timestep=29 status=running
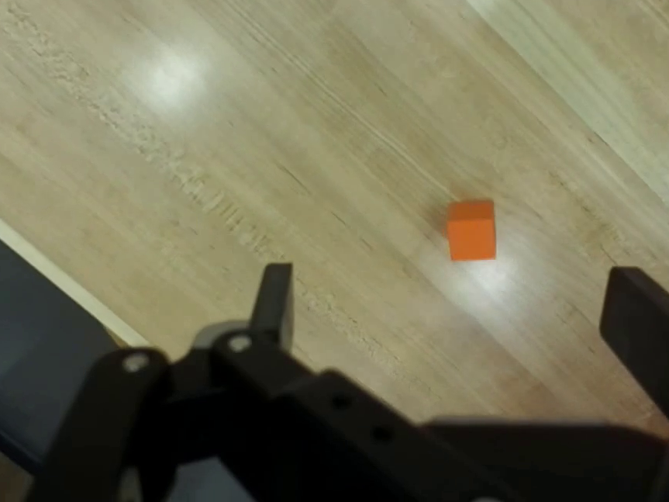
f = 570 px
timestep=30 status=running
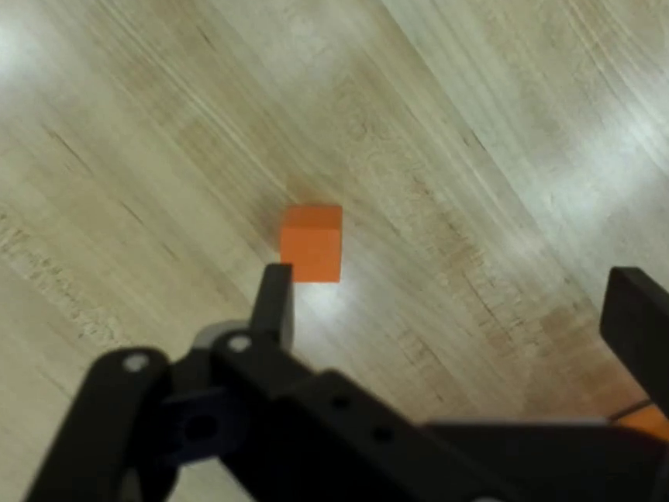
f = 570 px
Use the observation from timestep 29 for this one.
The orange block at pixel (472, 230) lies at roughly 31.9 centimeters from the camera.
